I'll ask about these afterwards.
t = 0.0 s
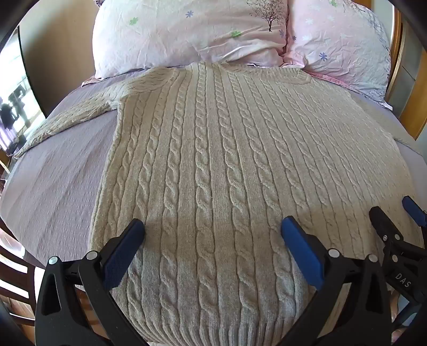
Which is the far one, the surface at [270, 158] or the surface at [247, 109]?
The surface at [247, 109]
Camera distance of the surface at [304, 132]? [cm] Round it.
About 17 cm
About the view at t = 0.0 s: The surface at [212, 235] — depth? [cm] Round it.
About 10 cm
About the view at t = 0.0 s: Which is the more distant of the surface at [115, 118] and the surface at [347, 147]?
The surface at [115, 118]
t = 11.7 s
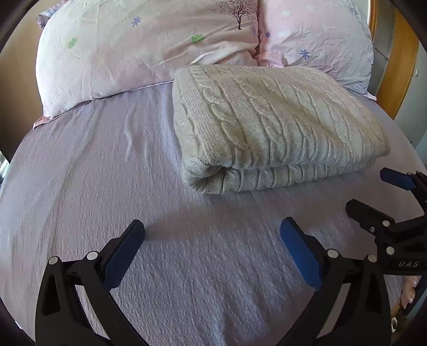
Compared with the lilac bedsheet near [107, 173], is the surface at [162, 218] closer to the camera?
Yes
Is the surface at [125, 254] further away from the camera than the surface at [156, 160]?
No
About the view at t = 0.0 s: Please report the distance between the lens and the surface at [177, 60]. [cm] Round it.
About 29 cm
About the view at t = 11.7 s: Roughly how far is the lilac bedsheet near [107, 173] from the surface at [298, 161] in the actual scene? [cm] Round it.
About 17 cm
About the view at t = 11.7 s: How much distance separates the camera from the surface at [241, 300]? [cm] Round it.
About 8 cm
